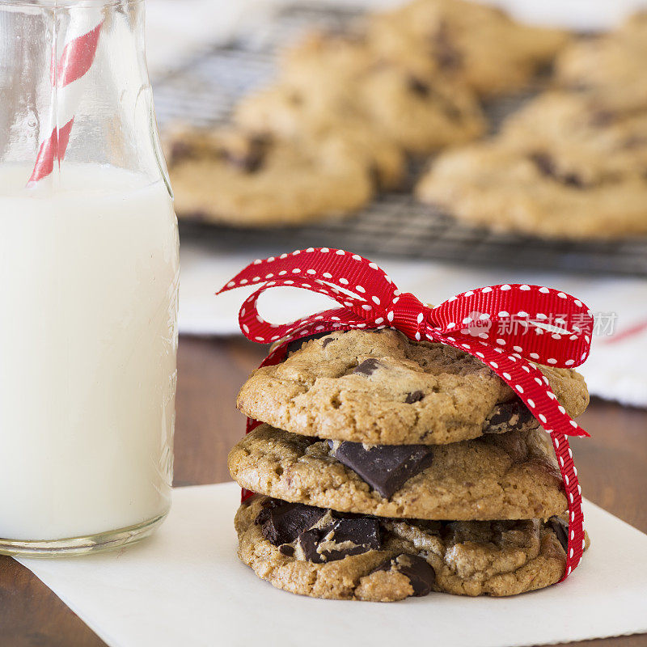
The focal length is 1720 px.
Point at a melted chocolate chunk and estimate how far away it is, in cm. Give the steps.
Pixel: (383, 463)
Opposite edges: (332, 454), (428, 467)
Size in the image = √((428 - 332)² + (467 - 454)²) = 97 px
Real size ≈ 2.4 cm
Depth = focal length · real size / size in the image = 1720 · 2.4 / 97 = 42.6 cm
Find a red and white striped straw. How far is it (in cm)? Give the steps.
Pixel: (68, 85)
Opposite edges: (32, 185), (94, 2)
Size in the image = √((94 - 32)² + (185 - 2)²) = 193 px
Real size ≈ 4.8 cm
Depth = focal length · real size / size in the image = 1720 · 4.8 / 193 = 42.8 cm
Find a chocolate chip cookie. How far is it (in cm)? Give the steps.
Pixel: (391, 391)
Opposite edges: (243, 386), (587, 399)
Size in the image = √((587 - 243)² + (399 - 386)²) = 344 px
Real size ≈ 8.6 cm
Depth = focal length · real size / size in the image = 1720 · 8.6 / 344 = 43.0 cm
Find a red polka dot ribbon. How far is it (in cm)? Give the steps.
Pixel: (454, 322)
Opposite edges: (256, 260), (586, 435)
Size in the image = √((586 - 256)² + (435 - 260)²) = 374 px
Real size ≈ 9.7 cm
Depth = focal length · real size / size in the image = 1720 · 9.7 / 374 = 44.6 cm
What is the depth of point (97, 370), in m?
0.441
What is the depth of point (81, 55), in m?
0.430
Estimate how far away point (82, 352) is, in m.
0.438
